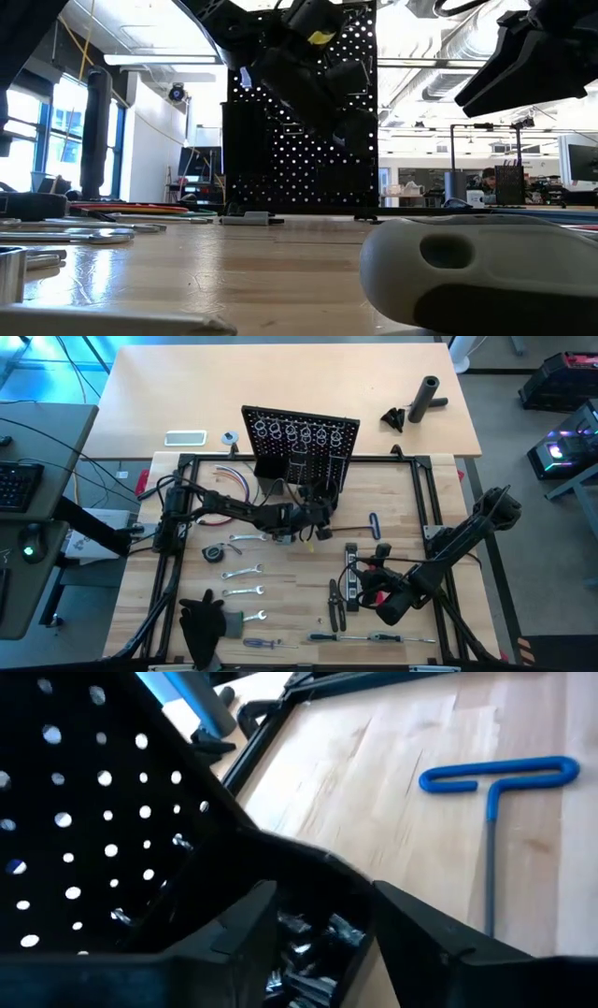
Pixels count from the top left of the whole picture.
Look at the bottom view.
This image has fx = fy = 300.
Do you know how far the fingertips are from the blue T-handle hex key near <530, 782>? Answer in a sentence. Answer: The gap is 20.0cm.
